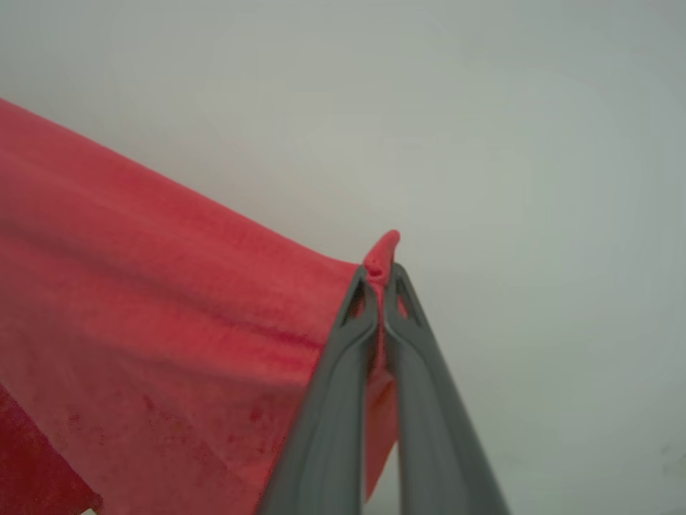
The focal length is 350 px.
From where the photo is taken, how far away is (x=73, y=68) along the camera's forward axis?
293 mm

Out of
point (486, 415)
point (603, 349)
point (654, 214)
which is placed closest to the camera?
point (654, 214)

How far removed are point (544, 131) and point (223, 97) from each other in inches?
9.54

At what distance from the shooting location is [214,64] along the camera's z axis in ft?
0.89

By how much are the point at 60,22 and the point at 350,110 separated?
0.24 metres

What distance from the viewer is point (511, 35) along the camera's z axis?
224 mm

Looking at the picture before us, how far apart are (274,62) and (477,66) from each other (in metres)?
0.15

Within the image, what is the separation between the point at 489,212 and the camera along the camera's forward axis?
264mm

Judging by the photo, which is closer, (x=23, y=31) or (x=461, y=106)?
(x=461, y=106)

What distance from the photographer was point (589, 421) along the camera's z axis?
1.016 ft

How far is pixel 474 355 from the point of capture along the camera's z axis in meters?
0.31

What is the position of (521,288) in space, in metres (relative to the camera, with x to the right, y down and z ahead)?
(0.148, 0.026, 0.278)

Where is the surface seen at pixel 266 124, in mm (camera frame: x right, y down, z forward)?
(-58, -103, 276)

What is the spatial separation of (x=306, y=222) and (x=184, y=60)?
0.502ft

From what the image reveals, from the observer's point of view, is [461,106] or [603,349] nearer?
[461,106]

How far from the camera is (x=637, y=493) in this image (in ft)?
1.08

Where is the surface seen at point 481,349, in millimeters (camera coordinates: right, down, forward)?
(124, 83, 304)

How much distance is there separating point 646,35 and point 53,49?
0.44 m

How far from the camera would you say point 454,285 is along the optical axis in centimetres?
28.9

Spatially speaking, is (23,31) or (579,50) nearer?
(579,50)

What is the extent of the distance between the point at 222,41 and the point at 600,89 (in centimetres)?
27.4

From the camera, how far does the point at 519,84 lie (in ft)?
0.76

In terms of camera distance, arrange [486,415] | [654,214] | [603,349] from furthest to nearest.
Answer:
[486,415] > [603,349] > [654,214]
